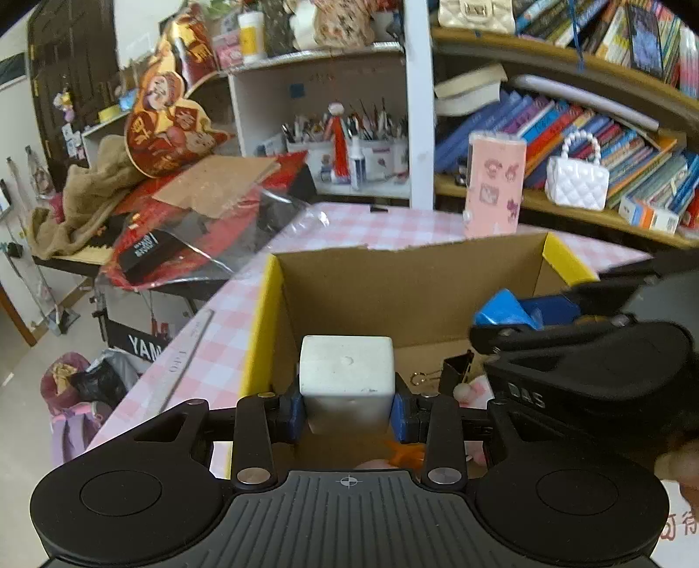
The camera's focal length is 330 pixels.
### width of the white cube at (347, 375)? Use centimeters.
3.6

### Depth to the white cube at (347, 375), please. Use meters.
0.123

